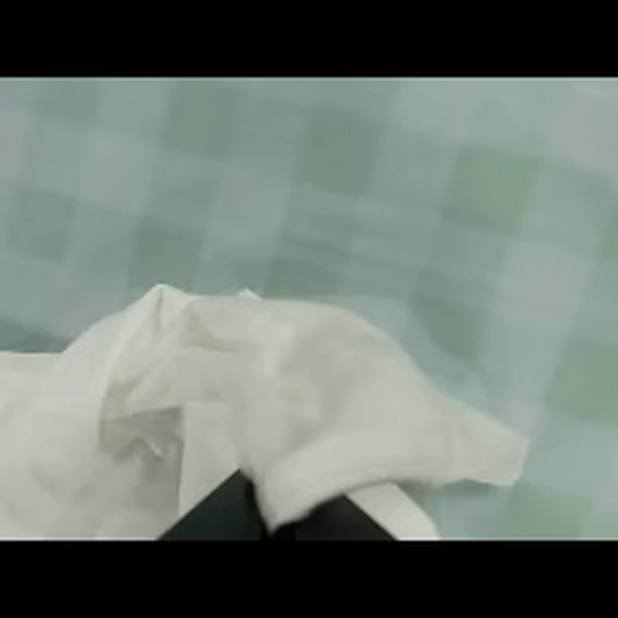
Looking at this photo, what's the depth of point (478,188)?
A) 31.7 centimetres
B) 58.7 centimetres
A) 31.7 centimetres
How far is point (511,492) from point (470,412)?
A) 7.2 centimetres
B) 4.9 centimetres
B) 4.9 centimetres
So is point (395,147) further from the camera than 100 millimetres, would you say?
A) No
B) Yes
B) Yes
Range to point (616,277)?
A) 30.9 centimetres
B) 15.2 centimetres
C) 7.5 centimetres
A) 30.9 centimetres
